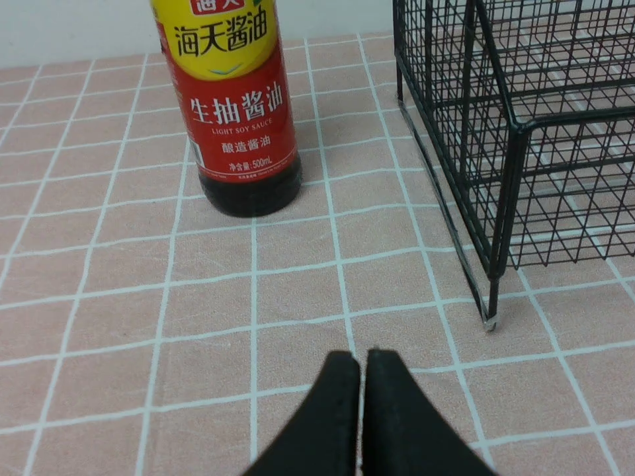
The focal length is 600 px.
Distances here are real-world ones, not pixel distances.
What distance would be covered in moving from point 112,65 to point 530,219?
0.408m

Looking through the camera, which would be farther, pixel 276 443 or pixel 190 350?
pixel 190 350

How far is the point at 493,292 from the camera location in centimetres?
29.1

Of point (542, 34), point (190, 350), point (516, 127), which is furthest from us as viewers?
point (542, 34)

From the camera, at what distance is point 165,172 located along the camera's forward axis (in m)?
0.435

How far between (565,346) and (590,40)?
34.3cm

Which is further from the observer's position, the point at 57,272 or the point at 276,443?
the point at 57,272

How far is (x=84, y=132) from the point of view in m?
0.484

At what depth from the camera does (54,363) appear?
12.39 inches

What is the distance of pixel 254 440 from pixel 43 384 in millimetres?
114

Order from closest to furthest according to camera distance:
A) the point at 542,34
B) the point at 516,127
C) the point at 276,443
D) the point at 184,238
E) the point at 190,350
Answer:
1. the point at 276,443
2. the point at 516,127
3. the point at 190,350
4. the point at 184,238
5. the point at 542,34

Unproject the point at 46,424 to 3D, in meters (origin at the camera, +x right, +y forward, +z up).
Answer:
(-0.127, 0.288, -0.088)

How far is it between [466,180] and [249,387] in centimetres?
16.1

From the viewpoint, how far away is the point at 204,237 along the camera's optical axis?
38.0 cm

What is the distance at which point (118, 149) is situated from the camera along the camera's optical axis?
1.519ft

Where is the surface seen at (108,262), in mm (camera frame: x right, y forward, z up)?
(-126, 369, -15)

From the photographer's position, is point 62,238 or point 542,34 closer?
point 62,238

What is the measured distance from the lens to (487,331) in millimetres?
304

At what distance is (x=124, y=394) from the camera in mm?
297

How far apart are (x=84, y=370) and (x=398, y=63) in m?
0.313

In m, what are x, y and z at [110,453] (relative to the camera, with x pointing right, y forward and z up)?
(-0.093, 0.274, -0.097)

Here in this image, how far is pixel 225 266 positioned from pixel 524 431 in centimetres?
18.9

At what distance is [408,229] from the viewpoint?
1.212ft
